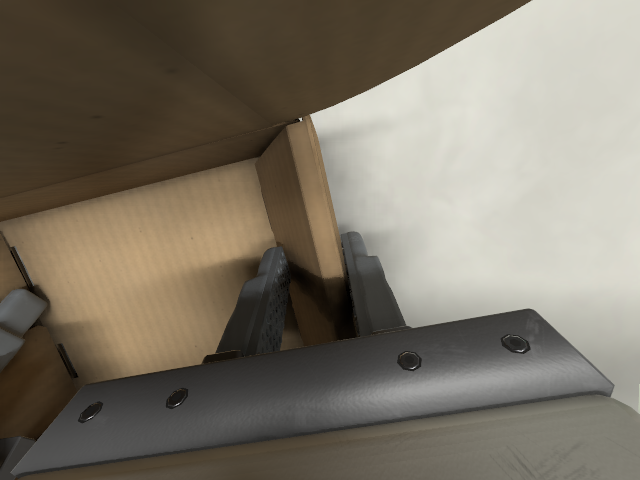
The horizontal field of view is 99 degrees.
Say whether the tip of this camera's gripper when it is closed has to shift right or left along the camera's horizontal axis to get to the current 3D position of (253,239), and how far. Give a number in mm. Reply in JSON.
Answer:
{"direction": "left", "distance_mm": 42}

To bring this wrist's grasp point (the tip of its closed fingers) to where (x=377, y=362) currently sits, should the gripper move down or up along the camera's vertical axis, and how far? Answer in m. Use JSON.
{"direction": "down", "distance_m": 0.017}

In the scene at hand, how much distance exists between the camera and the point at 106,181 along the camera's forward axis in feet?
0.417

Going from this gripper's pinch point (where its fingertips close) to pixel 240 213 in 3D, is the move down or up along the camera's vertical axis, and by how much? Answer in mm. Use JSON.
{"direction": "up", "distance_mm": 26}

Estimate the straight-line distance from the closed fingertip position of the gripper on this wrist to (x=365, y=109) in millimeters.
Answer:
93

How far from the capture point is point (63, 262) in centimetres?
19.4

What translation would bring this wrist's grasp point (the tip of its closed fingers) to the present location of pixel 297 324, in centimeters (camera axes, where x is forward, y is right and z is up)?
(3.6, -1.3, -5.0)

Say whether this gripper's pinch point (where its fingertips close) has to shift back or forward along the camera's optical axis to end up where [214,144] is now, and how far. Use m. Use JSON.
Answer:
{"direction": "back", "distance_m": 0.049}

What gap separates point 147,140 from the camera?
7.6cm

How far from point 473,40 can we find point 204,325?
0.812ft

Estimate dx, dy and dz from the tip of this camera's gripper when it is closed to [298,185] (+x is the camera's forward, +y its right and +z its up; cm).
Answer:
(-4.8, -0.5, 2.9)

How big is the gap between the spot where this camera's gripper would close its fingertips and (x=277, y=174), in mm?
50

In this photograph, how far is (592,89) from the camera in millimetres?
155

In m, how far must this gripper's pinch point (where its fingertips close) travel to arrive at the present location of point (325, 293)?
0.042

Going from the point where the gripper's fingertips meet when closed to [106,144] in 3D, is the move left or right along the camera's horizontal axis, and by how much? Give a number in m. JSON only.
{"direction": "left", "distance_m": 0.052}

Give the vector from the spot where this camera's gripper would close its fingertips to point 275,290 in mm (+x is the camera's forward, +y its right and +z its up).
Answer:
(-36, -16, -13)

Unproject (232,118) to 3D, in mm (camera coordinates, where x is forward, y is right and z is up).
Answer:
(75, -24, 33)

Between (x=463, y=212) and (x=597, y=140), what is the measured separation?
0.276 ft

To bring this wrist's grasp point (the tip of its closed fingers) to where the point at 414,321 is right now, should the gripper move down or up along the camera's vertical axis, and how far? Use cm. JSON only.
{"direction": "down", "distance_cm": 4.9}

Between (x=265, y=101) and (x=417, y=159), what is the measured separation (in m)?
0.127
